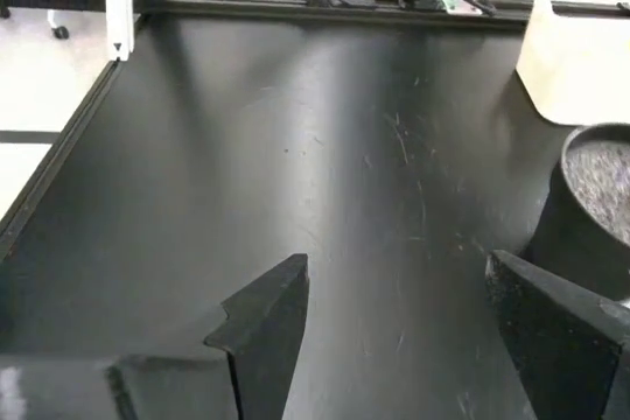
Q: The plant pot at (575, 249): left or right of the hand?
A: right
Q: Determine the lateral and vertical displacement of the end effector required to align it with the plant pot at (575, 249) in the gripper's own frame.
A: right: 12.0 cm, then down: 5.3 cm
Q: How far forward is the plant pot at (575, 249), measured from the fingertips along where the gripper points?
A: 12.1 cm
